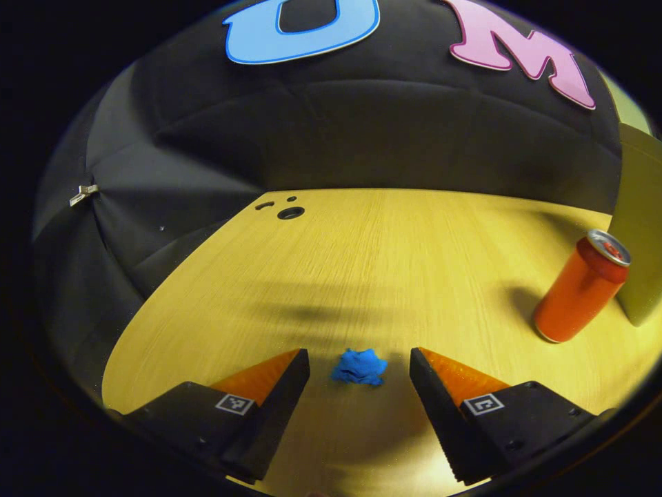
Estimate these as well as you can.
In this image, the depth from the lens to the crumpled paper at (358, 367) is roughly 14 cm.
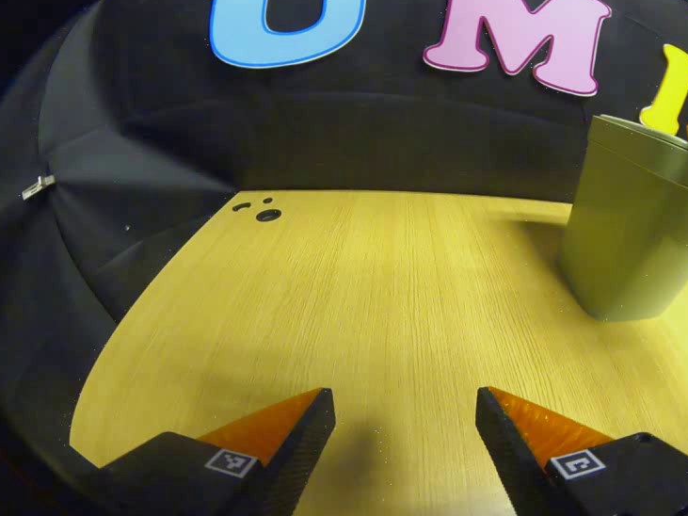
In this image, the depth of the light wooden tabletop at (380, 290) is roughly 41 cm.
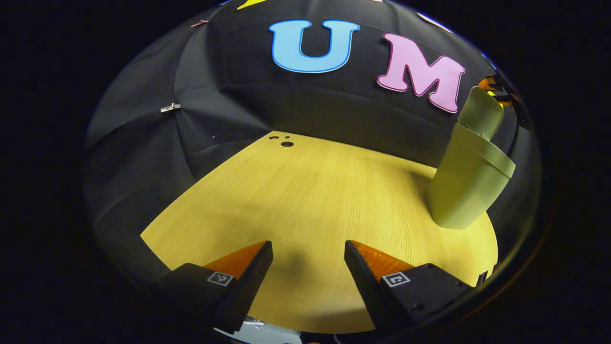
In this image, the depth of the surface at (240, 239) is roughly 25 cm.
